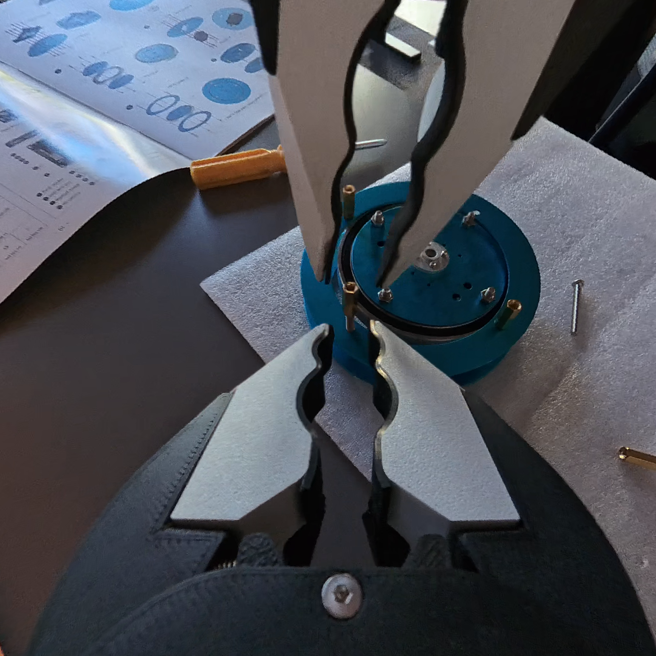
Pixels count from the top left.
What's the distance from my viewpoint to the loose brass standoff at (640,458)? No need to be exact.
14cm

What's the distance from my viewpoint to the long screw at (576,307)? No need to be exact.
18cm

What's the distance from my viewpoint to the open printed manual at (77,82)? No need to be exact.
31cm

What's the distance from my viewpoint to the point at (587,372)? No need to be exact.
17cm

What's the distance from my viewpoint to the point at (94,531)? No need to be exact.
6cm

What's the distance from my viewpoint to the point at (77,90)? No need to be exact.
31cm

